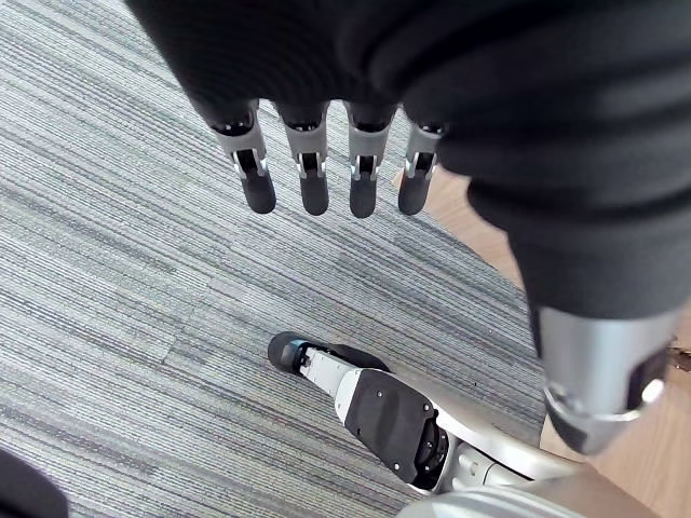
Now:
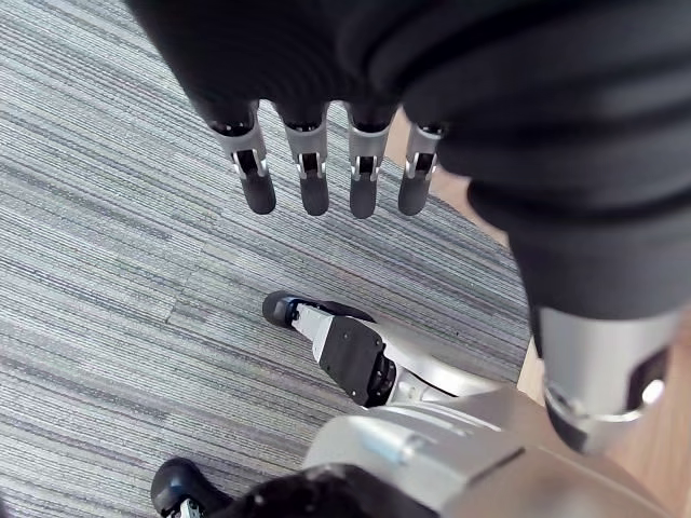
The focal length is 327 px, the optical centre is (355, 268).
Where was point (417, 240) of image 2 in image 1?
[433, 281]
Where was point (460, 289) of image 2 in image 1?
[478, 336]
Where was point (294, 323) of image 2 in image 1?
[303, 369]
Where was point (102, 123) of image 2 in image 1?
[113, 150]
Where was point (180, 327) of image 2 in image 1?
[177, 369]
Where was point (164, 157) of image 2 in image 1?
[176, 186]
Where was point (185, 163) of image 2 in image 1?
[197, 194]
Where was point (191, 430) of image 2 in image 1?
[181, 487]
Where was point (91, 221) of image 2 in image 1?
[91, 250]
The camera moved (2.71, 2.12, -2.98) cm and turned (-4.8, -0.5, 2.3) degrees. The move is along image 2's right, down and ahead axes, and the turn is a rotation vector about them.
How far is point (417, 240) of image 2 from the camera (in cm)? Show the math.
Same point in image 1: (433, 281)
Lens distortion: small
With the camera's turn undone = (433, 281) rotated by (4.8, 0.5, -2.3) degrees = (436, 250)
Shift in x = 436 - 417 = 19 px
Pixels from centre = 436 - 355 = 81 px
Depth = (focal length · move right - pixels from centre · move ahead) / shift = (327 · 2.71 - 81 · (-2.98)) / 19 = (886.17 - (-241.38)) / 19 = 1127.55 / 19 = 59.3 cm
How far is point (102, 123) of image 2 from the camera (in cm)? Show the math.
Same point in image 1: (113, 150)
Lens distortion: small
With the camera's turn undone = (113, 150) rotated by (4.8, 0.5, -2.3) degrees = (104, 129)
Shift in y = 129 - 123 = 6 px, too small to triangulate
Estimated depth ≈ 49.5 cm
